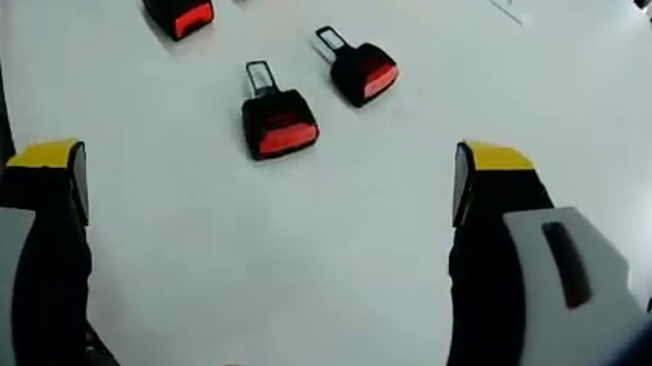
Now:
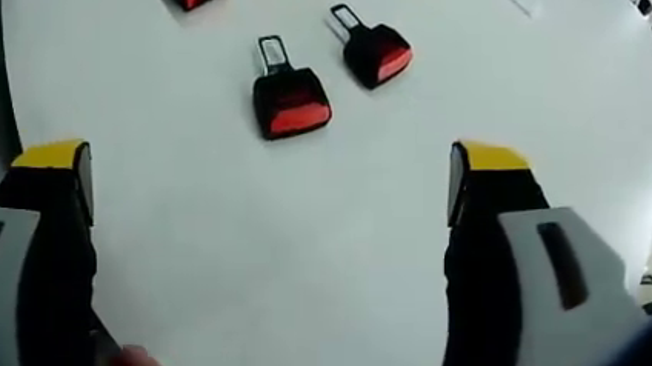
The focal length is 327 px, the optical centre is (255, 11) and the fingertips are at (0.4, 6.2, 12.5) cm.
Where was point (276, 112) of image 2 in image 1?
[265, 133]
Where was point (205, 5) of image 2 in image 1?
[193, 34]
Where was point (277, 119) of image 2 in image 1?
[266, 140]
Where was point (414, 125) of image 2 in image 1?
[404, 138]
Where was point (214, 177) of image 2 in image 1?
[207, 198]
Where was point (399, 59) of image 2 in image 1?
[385, 76]
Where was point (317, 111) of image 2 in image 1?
[304, 131]
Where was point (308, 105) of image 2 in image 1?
[295, 125]
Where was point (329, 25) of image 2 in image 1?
[315, 47]
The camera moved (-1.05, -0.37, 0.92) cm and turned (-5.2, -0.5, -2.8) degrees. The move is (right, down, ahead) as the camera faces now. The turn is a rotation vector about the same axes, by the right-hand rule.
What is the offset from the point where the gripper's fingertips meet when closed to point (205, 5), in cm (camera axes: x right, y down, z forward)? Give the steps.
Match in image 1: (193, 34)
Lens distortion: small
Without the rotation = (193, 34) rotated by (5.2, 0.5, 2.8) degrees = (196, 1)
Parallax in x = 196 - 205 = -9 px, too small to triangulate
Depth ~ 32.3 cm
Right of the camera = (x - centre x) * depth / focal length = (205 - 255) * 32.3 / 327 = -4.9 cm
Down from the camera = (y - centre y) * depth / focal length = (5 - 11) * 32.3 / 327 = -0.6 cm
From the fingertips = (right, down, depth) - fingertips = (-4.9, -0.6, 32.3) - (0.4, 6.2, 12.5) = (-5.3, -6.8, 19.8) cm
If I closed now, would that point be between the fingertips? no
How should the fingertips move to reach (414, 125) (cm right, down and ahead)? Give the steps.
Match in image 1: (404, 138)
Lens distortion: too large to triangulate
Depth ~ 25.1 cm
Right of the camera ~ 14.0 cm
Down from the camera ~ 10.0 cm
From the fingertips = (right, down, depth) - fingertips = (14.0, 10.0, 25.1) - (0.4, 6.2, 12.5) = (13.6, 3.8, 12.6) cm
If I closed now, would that point be between the fingertips? no
